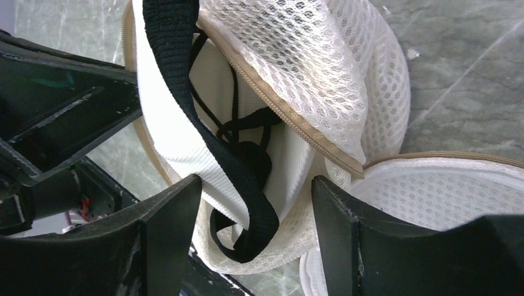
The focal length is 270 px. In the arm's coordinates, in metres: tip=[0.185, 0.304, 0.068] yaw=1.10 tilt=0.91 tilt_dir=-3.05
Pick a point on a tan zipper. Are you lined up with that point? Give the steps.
Tan zipper: at (446, 154)
Going straight down, the gripper lands at: (256, 180)
Gap right in the image ≈ 0.086 m
Gap up in the image ≈ 0.014 m
Image right, in the arm's axes = (cos(yaw), sin(yaw)) = (cos(1.10), sin(1.10)) = (0.454, 0.891)
Image up, in the arm's axes = (-sin(yaw), cos(yaw)) = (-0.891, 0.454)
Move = gap right × image right + gap up × image up = 0.086 × (0.454, 0.891) + 0.014 × (-0.891, 0.454) = (0.027, 0.083) m
New position = tip + move = (0.185, 0.304) + (0.027, 0.083) = (0.212, 0.387) m
Distance to move = √(0.027² + 0.083²) = 0.087 m
Lined up (within 0.02 m)? 0.087 ≥ 0.02, so no
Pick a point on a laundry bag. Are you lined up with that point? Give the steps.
Laundry bag: at (274, 79)
Going straight down, the gripper lands at: (256, 180)
Gap right in the image ≈ 0.032 m
Gap up in the image ≈ 0.050 m
Image right, in the arm's axes = (cos(yaw), sin(yaw)) = (cos(1.10), sin(1.10)) = (0.454, 0.891)
Image up, in the arm's axes = (-sin(yaw), cos(yaw)) = (-0.891, 0.454)
Move = gap right × image right + gap up × image up = 0.032 × (0.454, 0.891) + 0.050 × (-0.891, 0.454) = (-0.030, 0.051) m
New position = tip + move = (0.185, 0.304) + (-0.030, 0.051) = (0.155, 0.355) m
Distance to move = √((-0.030)² + 0.051²) = 0.059 m
Lined up (within 0.02 m)? 0.059 ≥ 0.02, so no
